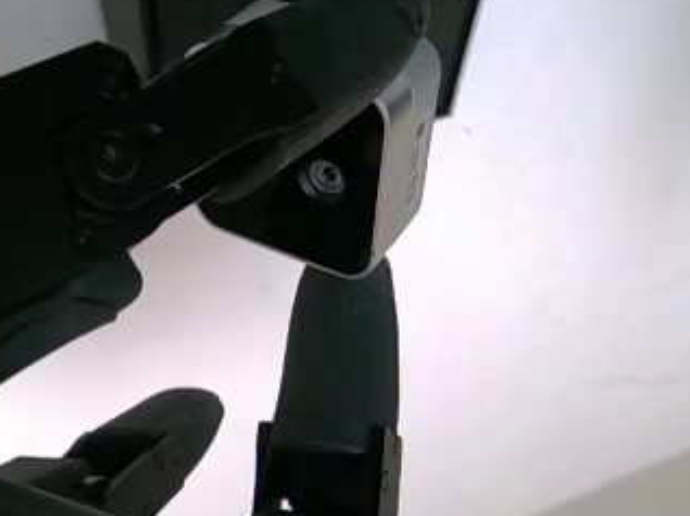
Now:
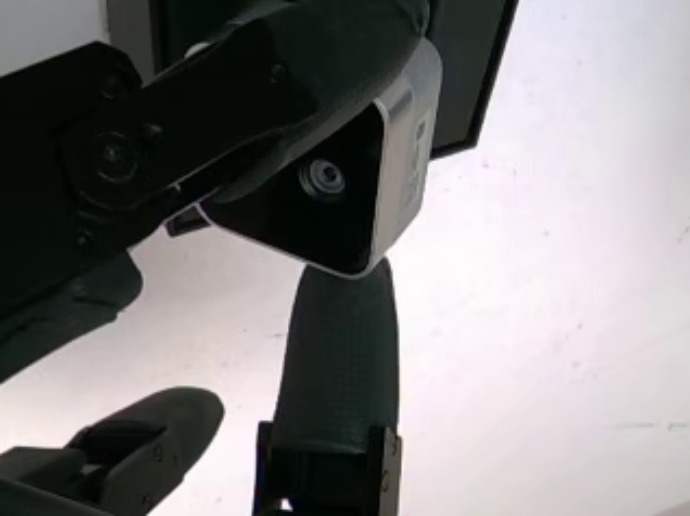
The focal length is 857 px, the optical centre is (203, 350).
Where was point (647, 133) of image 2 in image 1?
[622, 100]
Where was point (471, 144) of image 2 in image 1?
[446, 114]
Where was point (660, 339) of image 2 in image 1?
[641, 300]
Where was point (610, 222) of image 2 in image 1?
[588, 187]
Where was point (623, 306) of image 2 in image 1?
[603, 269]
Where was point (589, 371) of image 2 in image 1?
[571, 332]
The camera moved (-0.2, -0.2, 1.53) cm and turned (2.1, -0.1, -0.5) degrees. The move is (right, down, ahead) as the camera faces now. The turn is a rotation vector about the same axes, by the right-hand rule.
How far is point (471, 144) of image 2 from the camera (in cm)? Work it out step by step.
Same point in image 1: (446, 114)
Lens distortion: small
With the camera's turn undone = (446, 114) rotated by (-2.1, 0.1, 0.5) degrees = (447, 149)
Parallax in x = 447 - 471 = -24 px
Pixels from centre = 447 - 203 = 244 px
Depth = (focal length * move right - pixels from centre * move ahead) / parallax = (857 * (-0.2) - 244 * 1.53) / (-24) = (-171.4 - 373.32) / (-24) = -544.72 / (-24) = 22.7 cm
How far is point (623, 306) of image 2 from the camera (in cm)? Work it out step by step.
Same point in image 1: (603, 269)
Lens distortion: small
With the camera's turn undone = (603, 269) rotated by (-2.1, 0.1, 0.5) degrees = (604, 304)
Parallax in x = 604 - 623 = -19 px
Pixels from centre = 604 - 203 = 401 px
Depth = (focal length * move right - pixels from centre * move ahead) / parallax = (857 * (-0.2) - 401 * 1.53) / (-19) = (-171.4 - 613.53) / (-19) = -784.93 / (-19) = 41.3 cm
